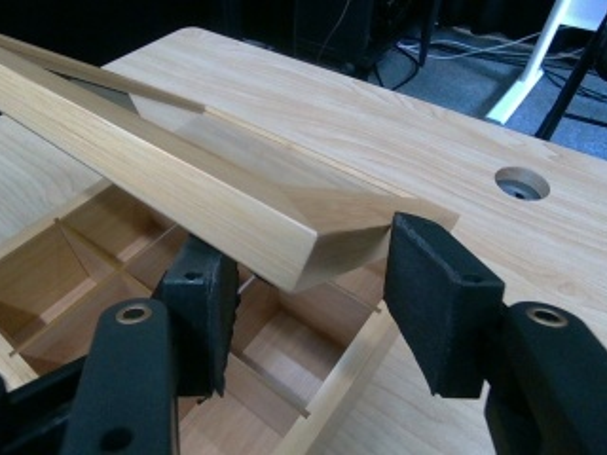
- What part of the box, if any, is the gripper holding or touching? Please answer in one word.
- Lid
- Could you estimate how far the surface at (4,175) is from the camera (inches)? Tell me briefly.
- Maybe 16.1 in.
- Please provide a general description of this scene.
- A gripper with two dark fingers is positioned over a compartmented wooden box with a raised lid, on a table with a light wood-grain surface. The visible compartments of the box appear to be empty. In the background, there are cables on a grey-blue floor and parts of other furniture or equipment.
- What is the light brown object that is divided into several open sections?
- It is a wooden box with compartments.
